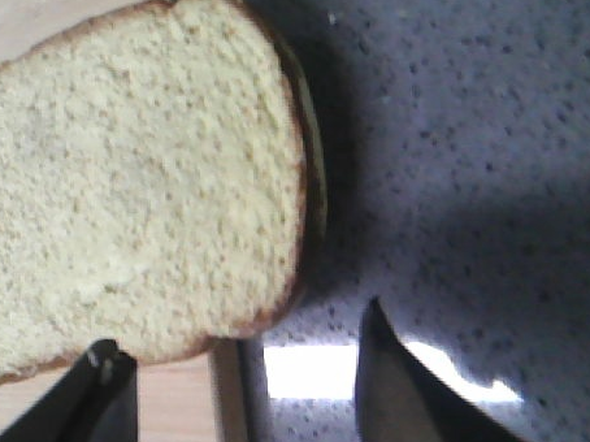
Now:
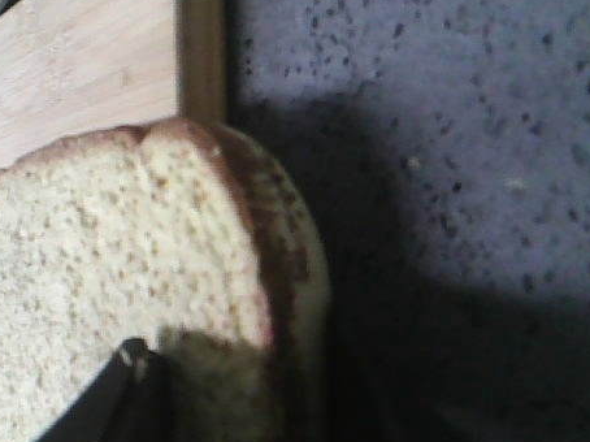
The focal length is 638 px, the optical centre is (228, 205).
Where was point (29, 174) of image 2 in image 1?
[46, 56]
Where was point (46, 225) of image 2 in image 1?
[71, 89]
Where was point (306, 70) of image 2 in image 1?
out of view
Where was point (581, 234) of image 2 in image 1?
[440, 32]
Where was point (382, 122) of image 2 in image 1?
out of view
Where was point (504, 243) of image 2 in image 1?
[399, 48]
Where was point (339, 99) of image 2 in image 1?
out of view
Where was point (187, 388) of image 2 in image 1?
moved
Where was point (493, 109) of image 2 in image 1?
out of view
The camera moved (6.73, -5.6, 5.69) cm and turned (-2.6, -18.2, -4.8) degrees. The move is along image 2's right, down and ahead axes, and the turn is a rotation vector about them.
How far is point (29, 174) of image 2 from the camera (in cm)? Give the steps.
Same point in image 1: (46, 56)
Lens distortion: small
Without the rotation = (46, 56) rotated by (2.6, 18.2, 4.8) degrees = (266, 25)
Shift in x = 266 − 29 = 237 px
Pixels from centre = 266 − 228 = 38 px
Depth = (focal length × move right − pixels from centre × move ahead) / shift = (638 × 6.73 − 38 × 5.69) / 237 = (4293.74 − 216.22) / 237 = 4077.52 / 237 = 17.2 cm
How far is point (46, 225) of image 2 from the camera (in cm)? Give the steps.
Same point in image 1: (71, 89)
Lens distortion: small
Without the rotation = (71, 89) rotated by (2.6, 18.2, 4.8) degrees = (287, 58)
Shift in x = 287 − 46 = 241 px
Pixels from centre = 287 − 228 = 59 px
Depth = (focal length × move right − pixels from centre × move ahead) / shift = (638 × 6.73 − 59 × 5.69) / 241 = (4293.74 − 335.71) / 241 = 3958.03 / 241 = 16.4 cm
